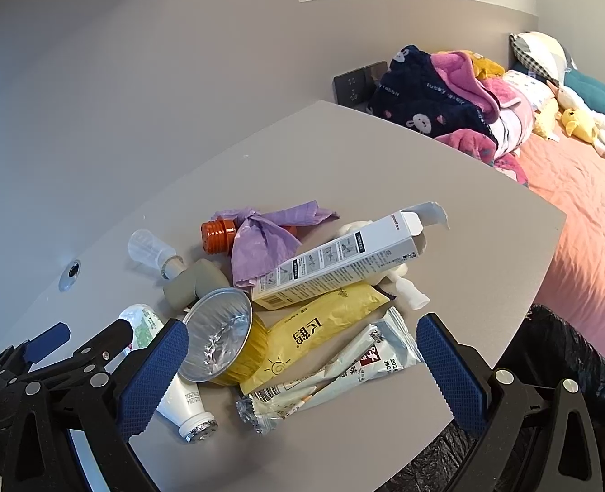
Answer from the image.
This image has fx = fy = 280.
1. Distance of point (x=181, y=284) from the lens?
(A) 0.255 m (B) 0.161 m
(A)
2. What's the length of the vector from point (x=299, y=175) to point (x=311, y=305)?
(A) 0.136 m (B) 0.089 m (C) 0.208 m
(C)
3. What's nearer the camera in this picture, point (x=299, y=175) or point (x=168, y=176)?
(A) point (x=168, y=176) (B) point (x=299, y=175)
(B)
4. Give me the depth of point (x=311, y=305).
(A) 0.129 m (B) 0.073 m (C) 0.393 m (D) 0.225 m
(D)
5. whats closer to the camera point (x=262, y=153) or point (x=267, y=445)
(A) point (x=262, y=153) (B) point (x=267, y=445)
(B)
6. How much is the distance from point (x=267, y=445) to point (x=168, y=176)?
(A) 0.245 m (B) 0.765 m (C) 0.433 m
(C)
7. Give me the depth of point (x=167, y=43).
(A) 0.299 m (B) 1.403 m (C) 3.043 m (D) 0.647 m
(A)
